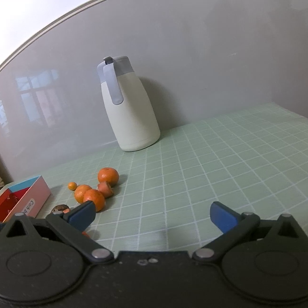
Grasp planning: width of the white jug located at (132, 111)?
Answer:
12.4 centimeters
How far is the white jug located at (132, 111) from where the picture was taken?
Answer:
44.3 centimeters
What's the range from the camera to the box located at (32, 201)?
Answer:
33.2 centimeters
